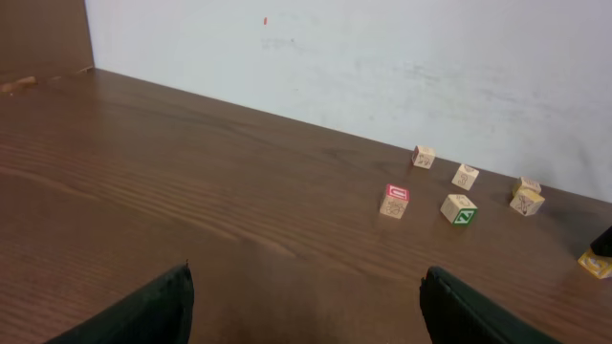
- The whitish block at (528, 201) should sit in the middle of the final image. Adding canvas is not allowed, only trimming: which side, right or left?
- left
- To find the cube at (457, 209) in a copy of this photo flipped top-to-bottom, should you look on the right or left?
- right
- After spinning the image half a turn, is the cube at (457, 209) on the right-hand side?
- no
